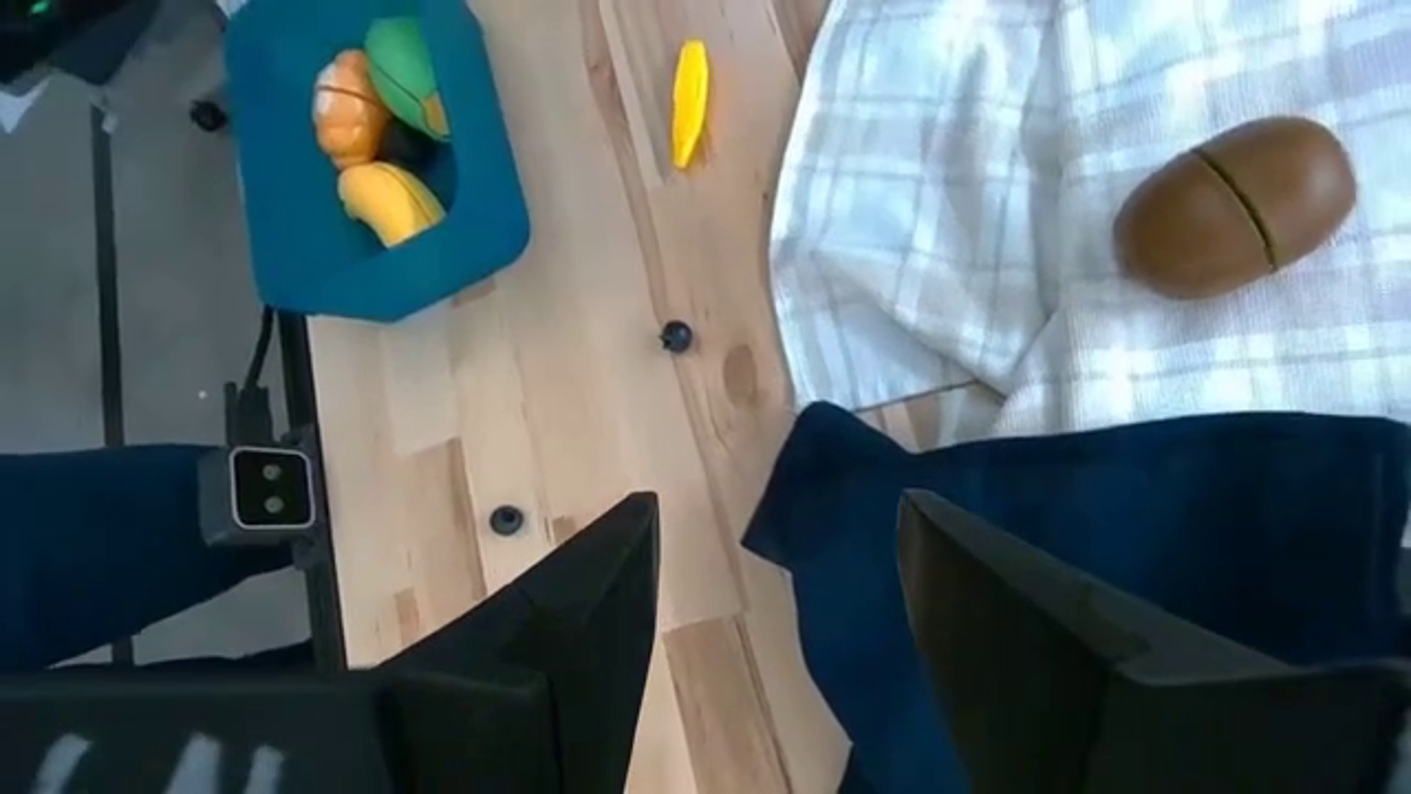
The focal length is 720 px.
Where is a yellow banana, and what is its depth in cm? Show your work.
Location: (384, 195)
Endpoints: (368, 224), (410, 173)
Apparent span = sqrt((410 - 368)^2 + (224 - 173)^2) = 66 px
True span: about 3.5 cm
Distance = focal length * true span / apparent span = 720 * 3.5 / 66 = 38.2 cm
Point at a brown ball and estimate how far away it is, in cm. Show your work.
Location: (1242, 206)
Endpoints: (1202, 145), (1266, 274)
Apparent span = sqrt((1266 - 1202)^2 + (274 - 145)^2) = 144 px
True span: about 4.6 cm
Distance = focal length * true span / apparent span = 720 * 4.6 / 144 = 23.0 cm
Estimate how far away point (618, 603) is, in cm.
7.7
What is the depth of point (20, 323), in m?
1.94
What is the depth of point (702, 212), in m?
0.35
